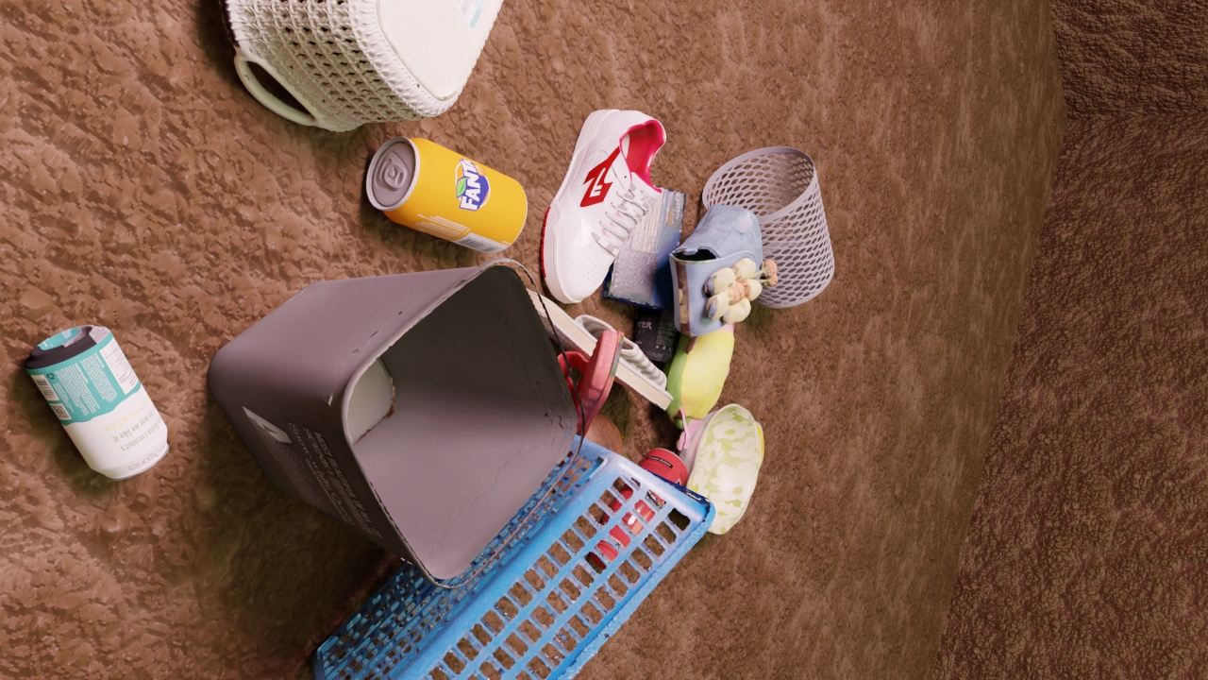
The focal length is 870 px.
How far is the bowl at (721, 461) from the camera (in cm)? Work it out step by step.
Edges: (753, 416), (708, 530)
Real size ≈ 17.8 cm
Apparent size = √((753 − 708)² + (530 − 416)²) = 123 px
Depth = focal length × real size / apparent size = 870 × 17.8 / 123 = 125.9 cm
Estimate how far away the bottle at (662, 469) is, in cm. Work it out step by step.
Edges: (680, 458), (587, 559)
Real size ≈ 17.8 cm
Apparent size = √((680 − 587)² + (559 − 458)²) = 137 px
Depth = focal length × real size / apparent size = 870 × 17.8 / 137 = 113.0 cm
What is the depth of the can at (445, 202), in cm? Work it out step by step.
Edges: (367, 166), (524, 224)
Real size ≈ 15.6 cm
Apparent size = √((524 − 367)² + (224 − 166)²) = 167 px
Depth = focal length × real size / apparent size = 870 × 15.6 / 167 = 81.3 cm
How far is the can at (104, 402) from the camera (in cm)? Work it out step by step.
Edges: (59, 332), (141, 472)
Real size ≈ 11.2 cm
Apparent size = √((141 − 59)² + (472 − 332)²) = 162 px
Depth = focal length × real size / apparent size = 870 × 11.2 / 162 = 60.1 cm
